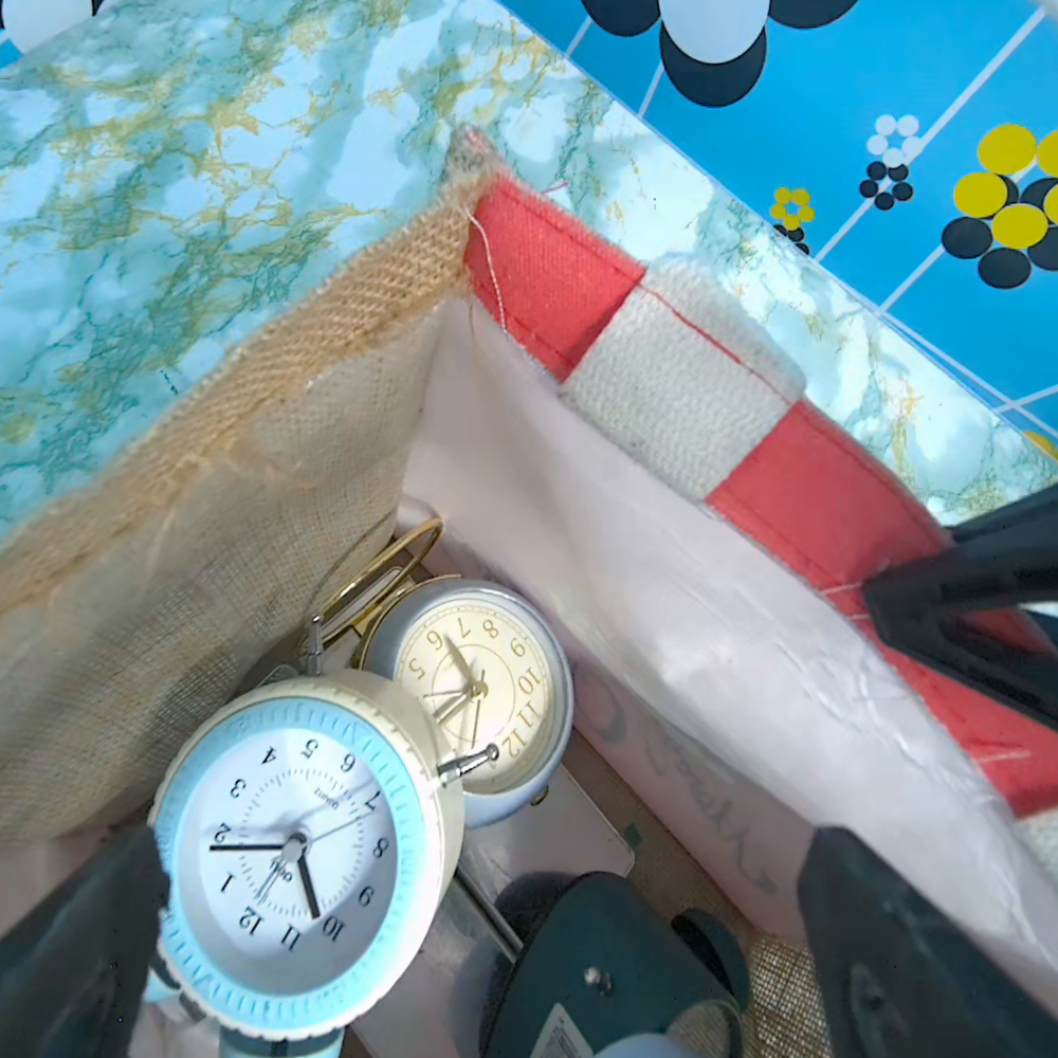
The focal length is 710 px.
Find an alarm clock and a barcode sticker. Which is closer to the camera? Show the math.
Alarm clock: at (311, 791), depth: about 20.9 cm
Barcode sticker: at (558, 1029), depth: about 25.2 cm
Compare the depths: 20.9 < 25.2
Closer to the camera: alarm clock
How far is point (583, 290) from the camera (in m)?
0.14
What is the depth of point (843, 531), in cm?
14.9
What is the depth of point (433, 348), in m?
0.17
